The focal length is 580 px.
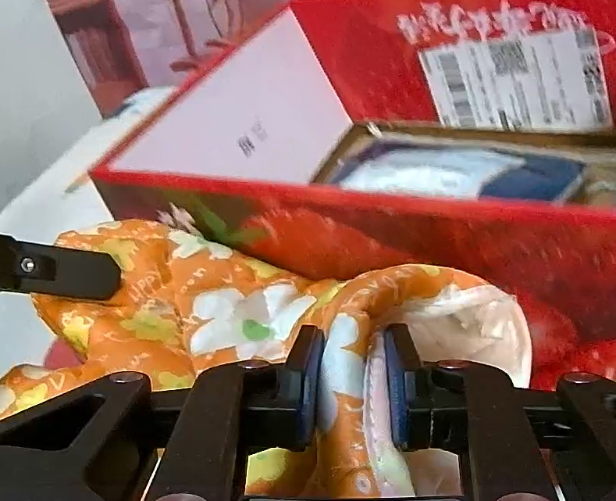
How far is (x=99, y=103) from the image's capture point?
104.2 cm

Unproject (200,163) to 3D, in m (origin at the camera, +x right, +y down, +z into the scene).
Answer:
(-0.067, -0.053, 0.354)

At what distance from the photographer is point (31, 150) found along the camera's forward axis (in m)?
1.21

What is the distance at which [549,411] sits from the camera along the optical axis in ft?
0.28

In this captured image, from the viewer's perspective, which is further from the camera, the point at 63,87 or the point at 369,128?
the point at 63,87

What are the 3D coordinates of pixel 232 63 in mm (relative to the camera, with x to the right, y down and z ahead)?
(-52, -125, 378)

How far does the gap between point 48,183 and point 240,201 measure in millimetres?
464

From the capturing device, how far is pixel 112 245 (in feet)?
0.76

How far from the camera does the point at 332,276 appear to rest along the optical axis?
0.812 feet

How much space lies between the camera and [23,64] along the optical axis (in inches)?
43.69

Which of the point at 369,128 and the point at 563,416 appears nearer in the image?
the point at 563,416

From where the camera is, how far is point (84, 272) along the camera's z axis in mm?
210

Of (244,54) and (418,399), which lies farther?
(244,54)

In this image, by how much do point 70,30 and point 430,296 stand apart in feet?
3.30

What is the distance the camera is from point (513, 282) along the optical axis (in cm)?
19.8

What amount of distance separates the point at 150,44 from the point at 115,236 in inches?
28.99

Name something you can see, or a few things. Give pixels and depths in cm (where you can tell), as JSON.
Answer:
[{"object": "open box", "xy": [459, 233], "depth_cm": 19.4}, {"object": "orange cloth", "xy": [225, 303]}]

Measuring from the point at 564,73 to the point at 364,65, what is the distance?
153mm
